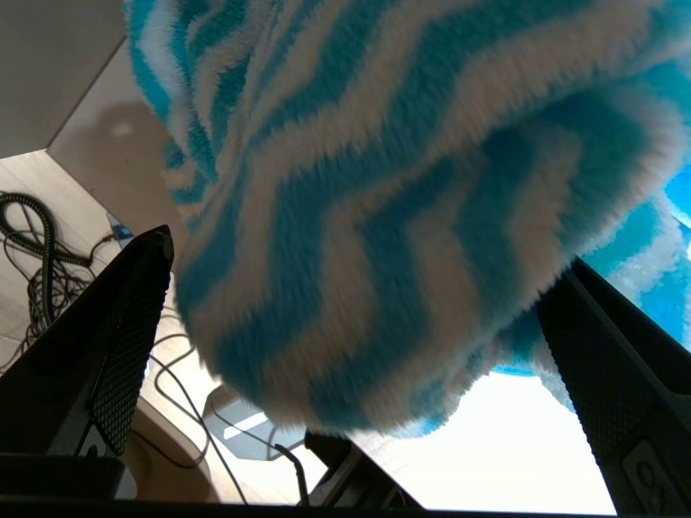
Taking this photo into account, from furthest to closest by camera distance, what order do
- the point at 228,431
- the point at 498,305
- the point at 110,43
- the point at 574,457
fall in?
the point at 228,431
the point at 574,457
the point at 110,43
the point at 498,305

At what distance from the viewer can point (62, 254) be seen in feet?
3.457

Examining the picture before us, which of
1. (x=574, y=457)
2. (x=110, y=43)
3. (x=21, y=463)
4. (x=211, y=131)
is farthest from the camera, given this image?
(x=574, y=457)

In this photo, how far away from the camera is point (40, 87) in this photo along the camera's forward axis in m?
0.163

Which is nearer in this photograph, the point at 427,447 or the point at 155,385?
the point at 427,447

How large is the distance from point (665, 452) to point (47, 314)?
1.295 m

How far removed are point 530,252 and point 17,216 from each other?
4.060 feet

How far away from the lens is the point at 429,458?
0.808 feet

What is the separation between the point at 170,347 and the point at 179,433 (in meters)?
0.248

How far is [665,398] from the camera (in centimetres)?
7.6

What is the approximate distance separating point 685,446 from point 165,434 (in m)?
1.300

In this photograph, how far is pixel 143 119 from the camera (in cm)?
19.0

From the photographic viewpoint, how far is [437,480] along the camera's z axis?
0.252 m

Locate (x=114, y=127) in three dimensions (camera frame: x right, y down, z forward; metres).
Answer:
(-0.098, -0.056, 0.192)

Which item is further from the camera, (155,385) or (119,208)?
(155,385)

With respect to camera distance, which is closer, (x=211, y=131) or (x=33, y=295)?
(x=211, y=131)

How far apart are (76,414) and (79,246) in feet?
3.723

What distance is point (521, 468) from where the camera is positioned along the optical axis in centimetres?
24.7

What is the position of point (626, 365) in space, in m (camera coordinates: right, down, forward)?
(0.048, 0.018, 0.084)

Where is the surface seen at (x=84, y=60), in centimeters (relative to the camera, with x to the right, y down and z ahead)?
(-9.9, -7.6, 17.1)

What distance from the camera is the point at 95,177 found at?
20.1 cm

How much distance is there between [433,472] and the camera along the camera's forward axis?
250 mm
